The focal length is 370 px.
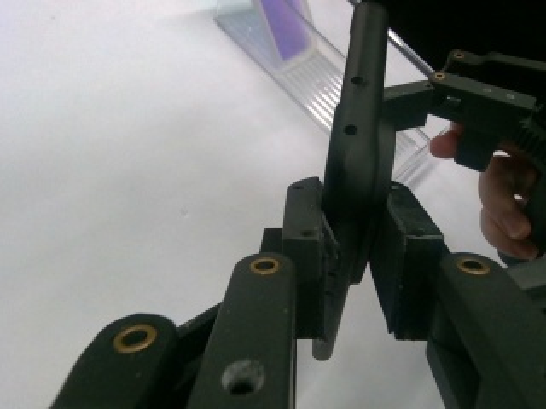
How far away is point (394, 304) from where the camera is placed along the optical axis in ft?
0.25

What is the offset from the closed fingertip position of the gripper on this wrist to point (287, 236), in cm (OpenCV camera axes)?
(-1.7, 0.5, -3.2)

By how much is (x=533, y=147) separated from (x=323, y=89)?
10.36 inches

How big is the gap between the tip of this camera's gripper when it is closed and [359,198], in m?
0.03

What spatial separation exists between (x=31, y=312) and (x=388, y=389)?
229 millimetres

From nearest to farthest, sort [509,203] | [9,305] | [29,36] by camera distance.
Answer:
1. [509,203]
2. [9,305]
3. [29,36]

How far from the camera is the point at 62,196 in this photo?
9.76 inches

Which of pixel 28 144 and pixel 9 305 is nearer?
pixel 9 305

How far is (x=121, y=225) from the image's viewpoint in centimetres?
25.1

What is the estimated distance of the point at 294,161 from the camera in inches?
13.07

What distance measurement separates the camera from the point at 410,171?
0.38 meters

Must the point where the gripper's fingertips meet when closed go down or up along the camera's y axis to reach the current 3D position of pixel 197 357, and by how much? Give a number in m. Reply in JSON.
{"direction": "down", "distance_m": 0.027}

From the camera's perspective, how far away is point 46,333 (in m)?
0.21

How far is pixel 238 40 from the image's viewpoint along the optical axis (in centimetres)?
38.3

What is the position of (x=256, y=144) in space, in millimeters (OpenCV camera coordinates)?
(-13, -53, 326)

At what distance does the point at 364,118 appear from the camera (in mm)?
89

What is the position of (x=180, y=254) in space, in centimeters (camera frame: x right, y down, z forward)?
(-6.1, 3.4, 25.5)

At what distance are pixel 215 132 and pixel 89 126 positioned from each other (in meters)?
0.09

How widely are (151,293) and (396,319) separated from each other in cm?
19.1

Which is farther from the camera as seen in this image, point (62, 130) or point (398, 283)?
point (62, 130)

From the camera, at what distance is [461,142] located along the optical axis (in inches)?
7.37

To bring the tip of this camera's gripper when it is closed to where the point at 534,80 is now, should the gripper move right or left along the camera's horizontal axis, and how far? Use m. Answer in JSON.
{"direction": "right", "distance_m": 0.119}

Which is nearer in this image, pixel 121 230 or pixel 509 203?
pixel 509 203

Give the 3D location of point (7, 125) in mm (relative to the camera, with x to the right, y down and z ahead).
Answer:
(-173, -52, 259)

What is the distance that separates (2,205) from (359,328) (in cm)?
24.6

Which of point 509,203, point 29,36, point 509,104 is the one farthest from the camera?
point 29,36

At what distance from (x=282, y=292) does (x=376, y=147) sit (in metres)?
0.04
